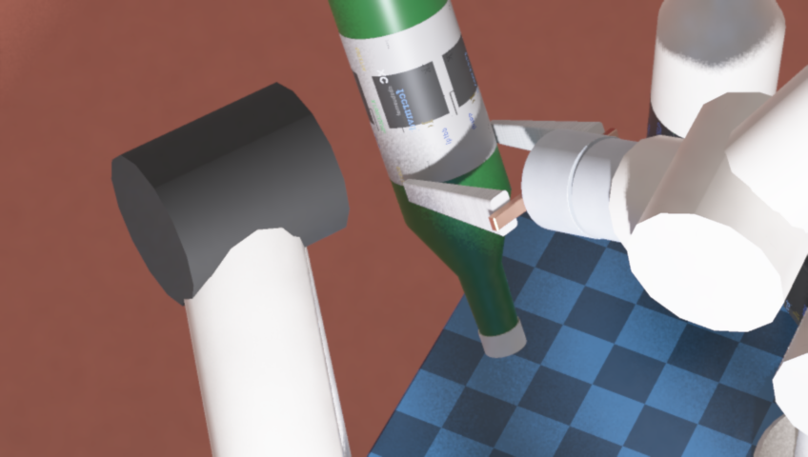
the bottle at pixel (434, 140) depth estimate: 1.75 metres
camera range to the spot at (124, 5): 3.35 metres
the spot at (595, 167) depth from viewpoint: 1.65 metres
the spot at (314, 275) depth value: 3.07 metres
